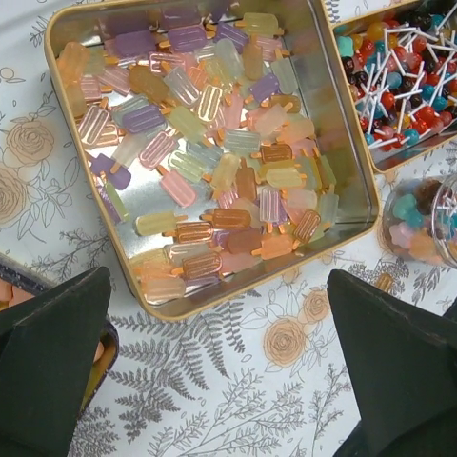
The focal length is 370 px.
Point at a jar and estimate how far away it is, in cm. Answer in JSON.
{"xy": [452, 219], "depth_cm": 31.2}
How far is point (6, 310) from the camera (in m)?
0.098
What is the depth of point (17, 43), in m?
0.233
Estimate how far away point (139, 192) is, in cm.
25.8
